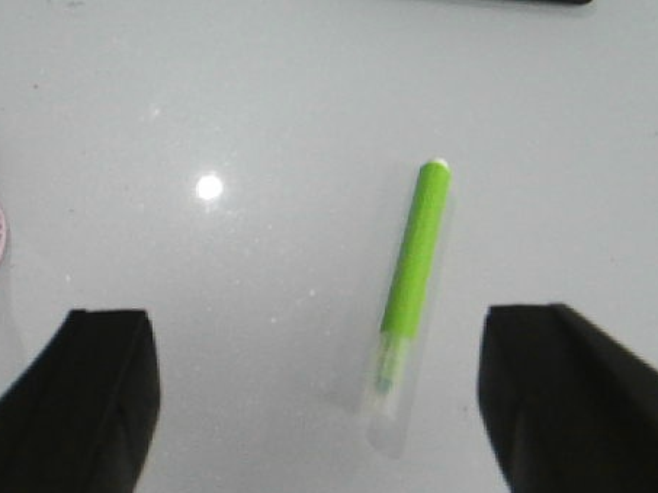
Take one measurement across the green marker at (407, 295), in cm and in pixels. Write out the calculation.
Real size ≈ 11.8 cm
Opposite edges: (382, 396), (441, 160)
Size in pixels = √((441 − 382)² + (396 − 160)²) = 243 px
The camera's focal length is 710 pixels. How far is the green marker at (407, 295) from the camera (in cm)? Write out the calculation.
Depth = focal length × real size / size in pixels = 710 × 11.8 / 243 = 34.5 cm
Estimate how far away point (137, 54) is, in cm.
42.7
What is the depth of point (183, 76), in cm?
41.7
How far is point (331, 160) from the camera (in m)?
0.382
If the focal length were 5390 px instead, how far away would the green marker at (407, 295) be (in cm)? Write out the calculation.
Depth = focal length × real size / size in pixels = 5390 × 11.8 / 243 = 261.7 cm
